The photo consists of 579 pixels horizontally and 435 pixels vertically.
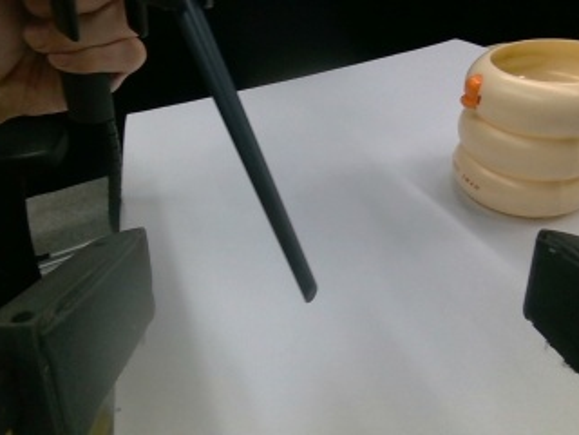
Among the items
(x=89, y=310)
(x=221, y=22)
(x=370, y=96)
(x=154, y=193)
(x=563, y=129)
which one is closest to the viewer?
(x=89, y=310)

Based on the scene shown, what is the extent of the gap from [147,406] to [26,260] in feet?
1.034

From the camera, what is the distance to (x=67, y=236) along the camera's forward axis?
1449mm

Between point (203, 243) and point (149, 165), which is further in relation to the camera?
point (149, 165)

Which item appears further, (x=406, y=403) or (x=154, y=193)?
(x=154, y=193)

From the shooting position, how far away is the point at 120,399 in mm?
215

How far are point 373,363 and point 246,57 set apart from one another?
752mm

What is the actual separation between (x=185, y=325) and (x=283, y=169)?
177mm

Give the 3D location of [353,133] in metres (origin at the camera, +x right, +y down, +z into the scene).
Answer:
(0.067, -0.088, 0.408)

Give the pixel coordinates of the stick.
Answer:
(263,171)

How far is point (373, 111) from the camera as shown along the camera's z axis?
44.1 centimetres

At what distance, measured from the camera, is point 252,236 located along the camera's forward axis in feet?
0.998

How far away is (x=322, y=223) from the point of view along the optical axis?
11.97 inches

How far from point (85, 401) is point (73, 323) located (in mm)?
15

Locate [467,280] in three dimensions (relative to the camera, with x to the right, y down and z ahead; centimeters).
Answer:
(11.3, 3.9, 24.4)

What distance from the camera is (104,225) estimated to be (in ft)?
4.827

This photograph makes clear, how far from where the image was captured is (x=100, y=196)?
1.633 meters

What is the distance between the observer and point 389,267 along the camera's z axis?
0.261 metres
